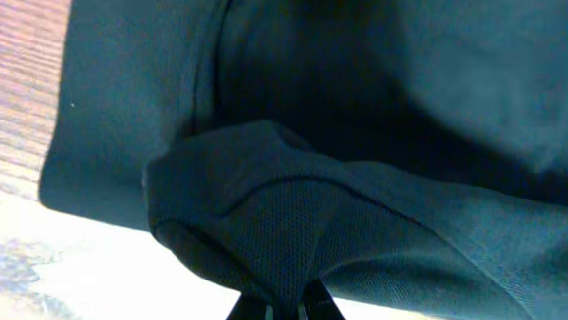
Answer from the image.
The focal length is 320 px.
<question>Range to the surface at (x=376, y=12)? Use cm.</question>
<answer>It's roughly 15.5 centimeters from the lens.</answer>
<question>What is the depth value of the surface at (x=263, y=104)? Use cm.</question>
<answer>15.9 centimeters or so.</answer>
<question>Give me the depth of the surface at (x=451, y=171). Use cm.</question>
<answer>I'd say 17.5 centimeters.</answer>
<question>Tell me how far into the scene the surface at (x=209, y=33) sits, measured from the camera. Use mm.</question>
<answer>The depth is 148 millimeters.</answer>
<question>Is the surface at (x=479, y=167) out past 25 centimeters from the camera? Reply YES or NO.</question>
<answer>NO</answer>
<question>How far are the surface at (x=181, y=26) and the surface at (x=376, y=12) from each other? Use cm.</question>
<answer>Estimated: 9.2 centimeters.</answer>
